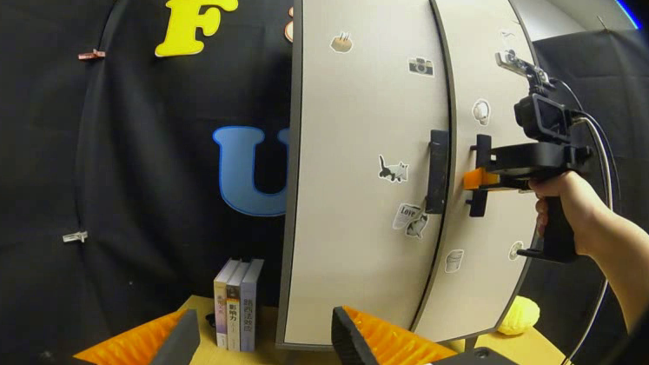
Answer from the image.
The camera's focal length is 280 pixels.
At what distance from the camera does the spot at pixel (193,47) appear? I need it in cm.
Roughly 76.3 centimetres.
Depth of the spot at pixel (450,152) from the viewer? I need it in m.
0.447 metres or so.
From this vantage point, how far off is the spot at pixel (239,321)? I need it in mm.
The camera is 565 millimetres from the spot at pixel (239,321).
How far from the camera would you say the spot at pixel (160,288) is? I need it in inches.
The camera is 33.2 inches from the spot at pixel (160,288).
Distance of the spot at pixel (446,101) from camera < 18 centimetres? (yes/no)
No
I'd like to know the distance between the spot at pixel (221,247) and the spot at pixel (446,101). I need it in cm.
Approximately 80.5 centimetres.
